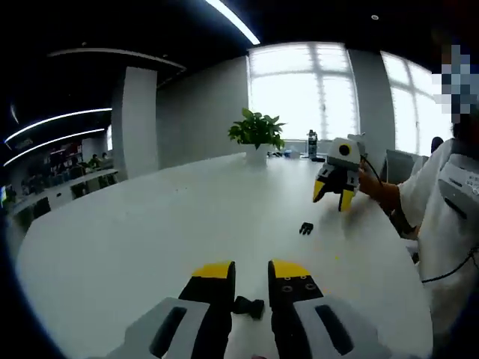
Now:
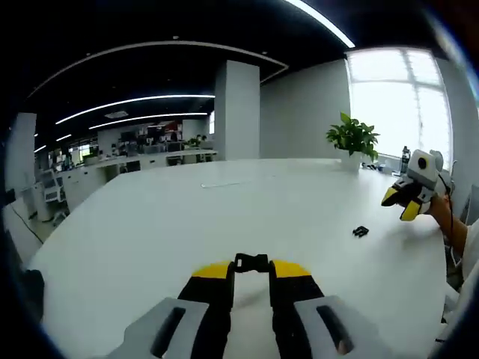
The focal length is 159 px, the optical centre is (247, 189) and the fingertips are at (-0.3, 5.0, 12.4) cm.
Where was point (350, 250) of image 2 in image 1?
[307, 250]
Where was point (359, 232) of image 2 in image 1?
[306, 230]
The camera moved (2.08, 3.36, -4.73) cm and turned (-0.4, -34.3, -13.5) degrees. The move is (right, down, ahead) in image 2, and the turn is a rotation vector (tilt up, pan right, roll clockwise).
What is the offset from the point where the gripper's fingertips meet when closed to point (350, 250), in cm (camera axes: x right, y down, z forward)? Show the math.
In image 1: (307, 250)
Lens distortion: too large to triangulate
Depth ≈ 17.9 cm
Right of the camera ≈ 14.7 cm
Down from the camera ≈ 8.7 cm
Offset = (right, down, depth) - fingertips = (14.7, 8.7, 17.9) - (-0.3, 5.0, 12.4) = (15.0, 3.7, 5.5) cm
If I closed now, would that point be between the fingertips? no
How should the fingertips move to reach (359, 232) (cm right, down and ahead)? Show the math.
In image 1: (306, 230)
Lens distortion: too large to triangulate
Depth ≈ 21.3 cm
Right of the camera ≈ 19.1 cm
Down from the camera ≈ 7.5 cm
Offset = (right, down, depth) - fingertips = (19.1, 7.5, 21.3) - (-0.3, 5.0, 12.4) = (19.4, 2.5, 8.9) cm
If I closed now, would that point be between the fingertips? no
